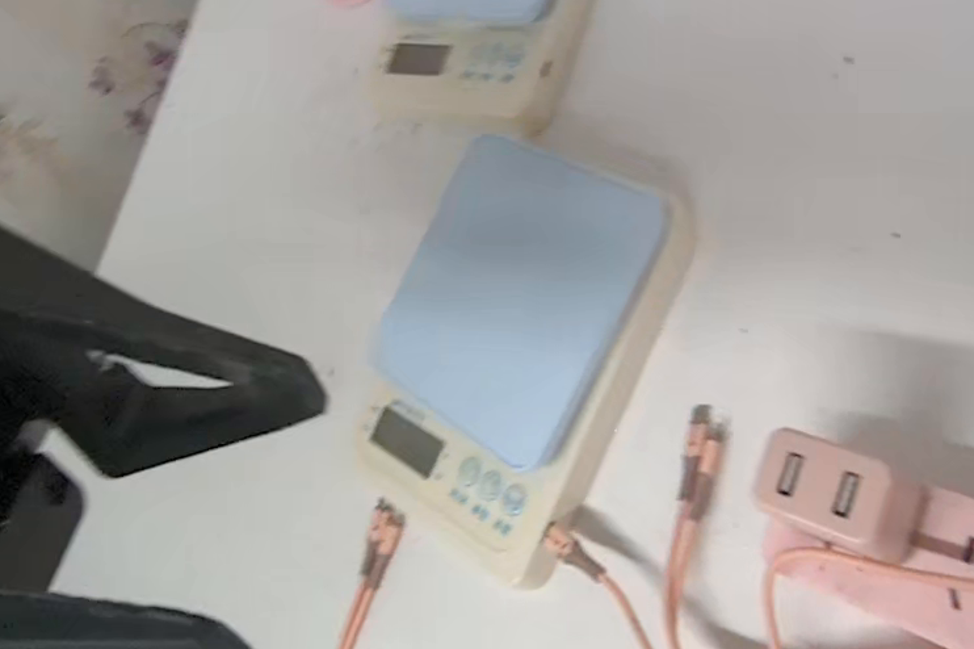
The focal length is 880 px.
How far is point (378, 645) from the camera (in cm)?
42.8
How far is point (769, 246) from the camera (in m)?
0.38
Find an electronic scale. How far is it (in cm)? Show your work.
Position in the image: (525, 313)
Edge pixels: (431, 522), (590, 170)
Size in the image = √((590 - 431)² + (522 - 170)²) = 386 px
Actual size ≈ 16.6 cm
Depth = focal length · actual size / size in the image = 880 · 16.6 / 386 = 37.8 cm
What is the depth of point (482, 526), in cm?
39.1
